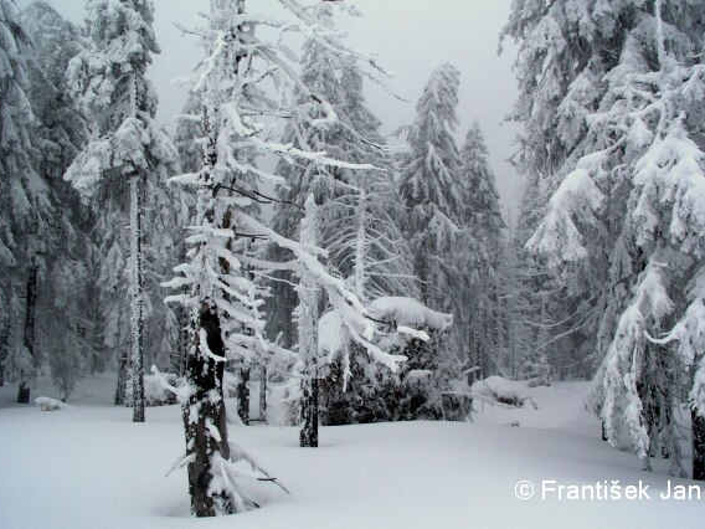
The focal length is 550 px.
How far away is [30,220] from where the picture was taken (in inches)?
800

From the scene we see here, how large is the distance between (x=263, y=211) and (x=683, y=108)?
951 inches

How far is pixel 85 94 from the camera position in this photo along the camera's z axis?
17.2 metres

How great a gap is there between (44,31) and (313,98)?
2150cm

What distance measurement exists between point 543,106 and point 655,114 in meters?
3.57

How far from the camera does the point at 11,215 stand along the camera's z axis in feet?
67.2

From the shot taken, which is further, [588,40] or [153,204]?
[153,204]

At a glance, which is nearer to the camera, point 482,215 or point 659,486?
point 659,486

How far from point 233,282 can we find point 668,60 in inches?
371

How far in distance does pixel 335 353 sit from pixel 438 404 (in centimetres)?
427

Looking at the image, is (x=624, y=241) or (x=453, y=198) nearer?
(x=624, y=241)

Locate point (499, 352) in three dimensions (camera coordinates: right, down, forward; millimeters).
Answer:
(13753, 8181, 50972)

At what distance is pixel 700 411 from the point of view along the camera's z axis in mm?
8143

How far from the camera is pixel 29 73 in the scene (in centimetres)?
2193

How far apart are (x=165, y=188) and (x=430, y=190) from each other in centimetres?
1178

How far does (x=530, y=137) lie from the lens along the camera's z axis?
14.2 meters

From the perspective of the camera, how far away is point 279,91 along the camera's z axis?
721 centimetres

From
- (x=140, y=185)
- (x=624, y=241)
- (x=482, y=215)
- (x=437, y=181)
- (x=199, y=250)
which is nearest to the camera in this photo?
(x=199, y=250)

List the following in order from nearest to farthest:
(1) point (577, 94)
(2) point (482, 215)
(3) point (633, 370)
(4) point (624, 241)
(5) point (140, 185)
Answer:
(3) point (633, 370), (4) point (624, 241), (1) point (577, 94), (5) point (140, 185), (2) point (482, 215)

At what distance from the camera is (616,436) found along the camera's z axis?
930cm

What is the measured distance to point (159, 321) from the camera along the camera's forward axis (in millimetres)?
27233

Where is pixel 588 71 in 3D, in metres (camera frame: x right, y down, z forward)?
(5.67, -4.62, 13.01)

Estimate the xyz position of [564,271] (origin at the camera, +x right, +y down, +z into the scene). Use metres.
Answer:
(4.33, 0.14, 11.13)
